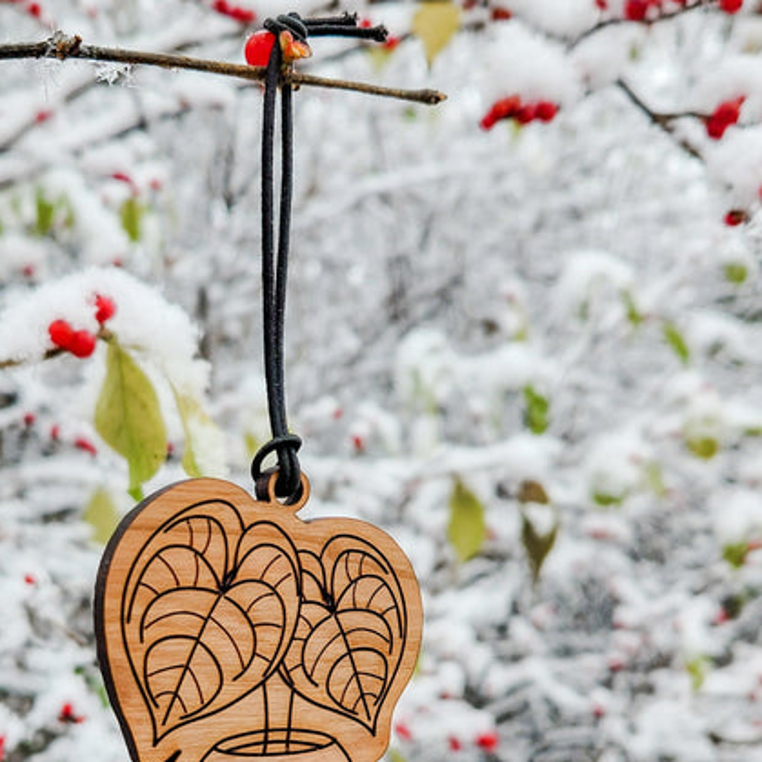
How much is the distance from the spot at (251, 531) to the green leaf near (131, 417) (inches)? Tell me briefly.
About 2.1 inches apart.
Estimate how far from the lens the plant-shaped ornament near (255, 655) is. Answer in inches. Tell me briefly.
Somewhere near 8.7 inches.
how far away is the hanging string from the camera in this shot
Answer in inches. Answer in a sentence.
The depth is 8.7 inches.
Identify the one closer to the camera: the green leaf near (131, 417) or the spot at (264, 661). Answer in a sentence.
The spot at (264, 661) sits closer.
Of the two, the spot at (251, 531) and the spot at (528, 59), which one is farther back? Tell me briefly.
Probably the spot at (528, 59).
